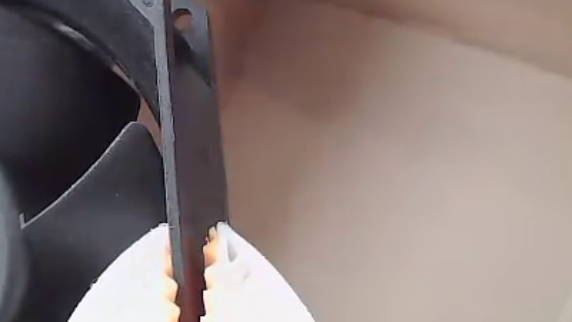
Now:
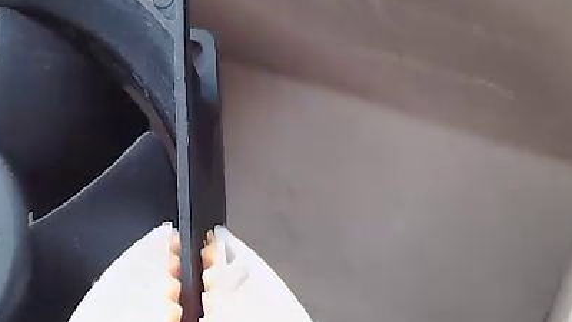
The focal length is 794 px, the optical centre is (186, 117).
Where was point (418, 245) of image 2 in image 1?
[516, 159]
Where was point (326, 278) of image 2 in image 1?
[448, 184]
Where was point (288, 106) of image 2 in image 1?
[417, 54]
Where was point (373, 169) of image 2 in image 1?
[483, 102]
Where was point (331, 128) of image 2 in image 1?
[450, 71]
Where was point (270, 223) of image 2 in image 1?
[405, 143]
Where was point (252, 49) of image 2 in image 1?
[391, 9]
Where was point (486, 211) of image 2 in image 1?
[567, 134]
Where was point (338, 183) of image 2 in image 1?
[456, 113]
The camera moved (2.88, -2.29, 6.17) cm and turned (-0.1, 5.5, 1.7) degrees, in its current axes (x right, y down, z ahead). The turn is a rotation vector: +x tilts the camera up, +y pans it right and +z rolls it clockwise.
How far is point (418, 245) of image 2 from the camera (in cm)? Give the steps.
Same point in image 1: (516, 159)
Lens distortion: too large to triangulate
Depth by eye ≈ 20.1 cm
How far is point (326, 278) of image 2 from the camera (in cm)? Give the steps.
Same point in image 1: (448, 184)
Lens distortion: too large to triangulate
Depth by eye ≈ 20.7 cm
